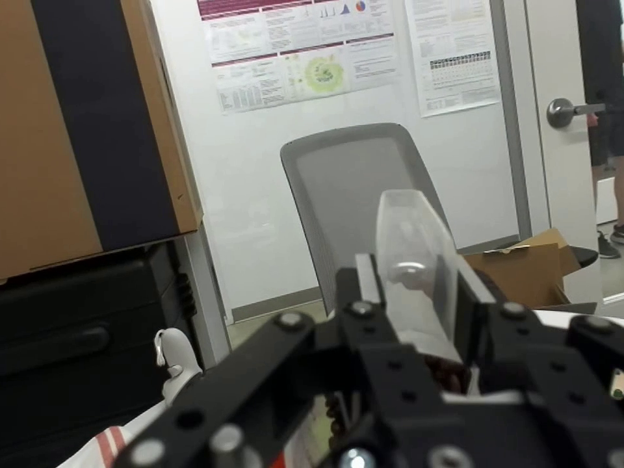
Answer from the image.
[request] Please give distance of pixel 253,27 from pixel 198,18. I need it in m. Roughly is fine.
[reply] about 0.3 meters
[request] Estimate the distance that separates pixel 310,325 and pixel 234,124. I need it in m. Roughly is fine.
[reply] about 2.5 meters
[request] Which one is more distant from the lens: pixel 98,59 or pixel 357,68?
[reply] pixel 357,68
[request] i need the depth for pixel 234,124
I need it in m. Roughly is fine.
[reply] about 2.5 meters
